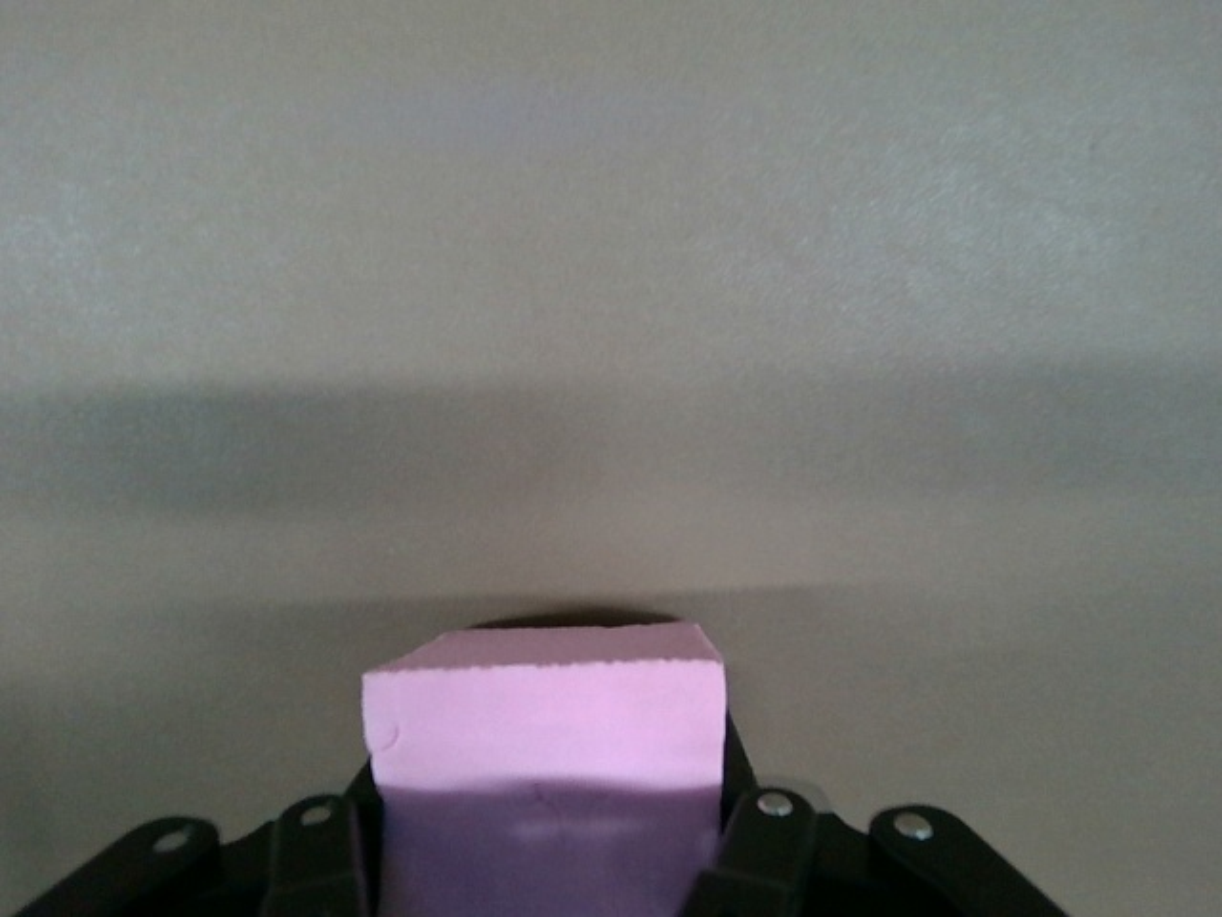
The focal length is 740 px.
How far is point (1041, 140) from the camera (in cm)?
16.3
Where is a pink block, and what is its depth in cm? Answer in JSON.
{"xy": [548, 755], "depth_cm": 11.6}
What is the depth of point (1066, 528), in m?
0.178
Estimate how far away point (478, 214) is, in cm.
16.5
